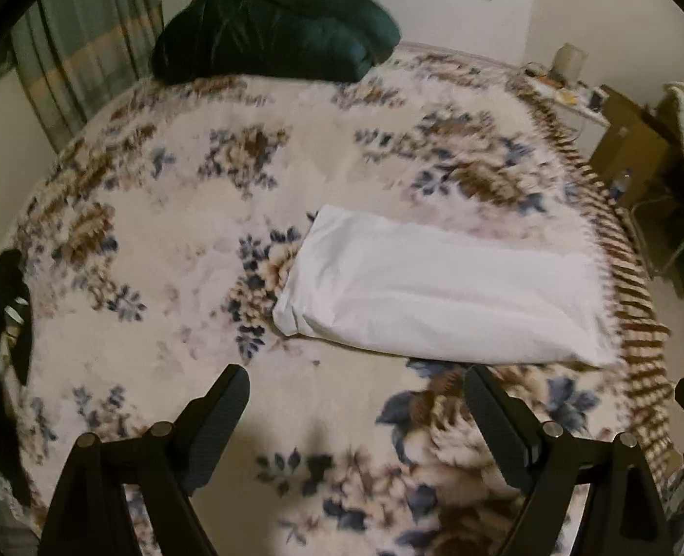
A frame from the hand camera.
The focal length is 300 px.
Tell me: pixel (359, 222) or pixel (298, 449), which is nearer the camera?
Pixel (298, 449)
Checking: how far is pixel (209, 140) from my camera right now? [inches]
21.2 inches
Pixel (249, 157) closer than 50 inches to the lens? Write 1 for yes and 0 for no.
1
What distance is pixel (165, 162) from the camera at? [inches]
20.0 inches
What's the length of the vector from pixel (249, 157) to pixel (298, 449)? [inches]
18.9 inches
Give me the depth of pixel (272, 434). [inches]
11.0 inches
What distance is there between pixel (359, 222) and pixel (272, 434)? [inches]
11.7 inches
